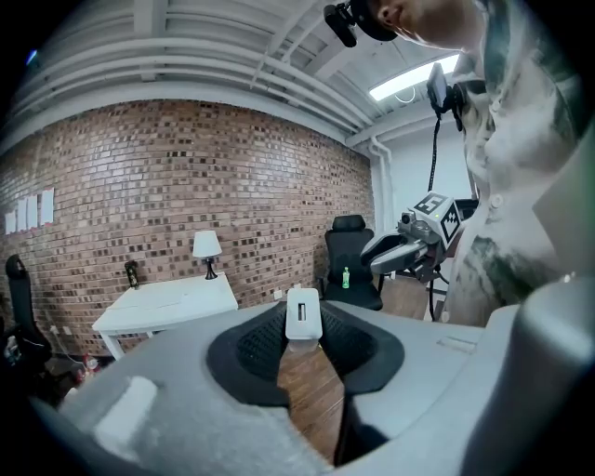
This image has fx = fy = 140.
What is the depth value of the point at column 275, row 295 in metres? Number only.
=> 1.369
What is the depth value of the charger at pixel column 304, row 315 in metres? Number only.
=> 0.090
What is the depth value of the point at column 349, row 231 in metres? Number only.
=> 1.405
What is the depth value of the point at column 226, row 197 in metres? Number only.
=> 1.067
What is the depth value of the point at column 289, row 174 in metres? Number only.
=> 1.398
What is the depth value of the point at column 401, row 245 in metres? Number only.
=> 0.208
